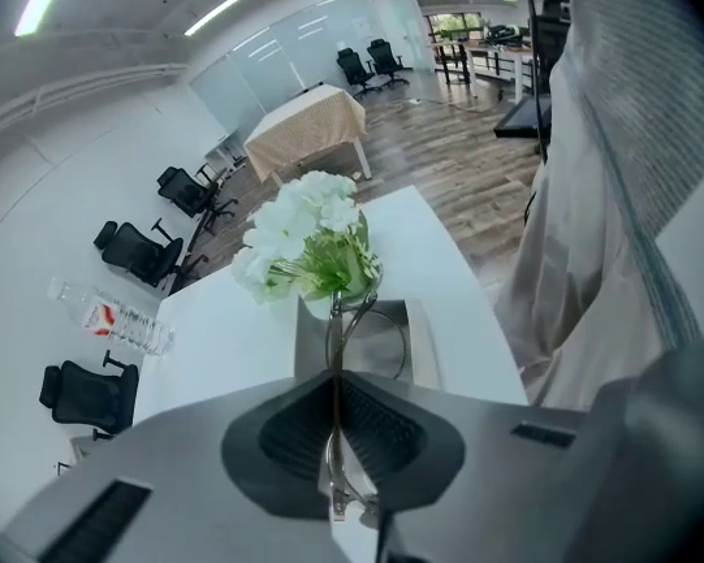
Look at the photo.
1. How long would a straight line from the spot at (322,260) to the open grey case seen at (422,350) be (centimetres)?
My estimate is 11.1 cm.
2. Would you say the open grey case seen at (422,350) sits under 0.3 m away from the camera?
yes
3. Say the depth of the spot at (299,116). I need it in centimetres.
The spot at (299,116) sits about 102.9 cm away.
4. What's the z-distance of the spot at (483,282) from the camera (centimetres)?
The depth is 82.6 cm.
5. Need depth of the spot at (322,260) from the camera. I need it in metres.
Looks like 0.172 m.
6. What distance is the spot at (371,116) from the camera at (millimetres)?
2216 mm or so.
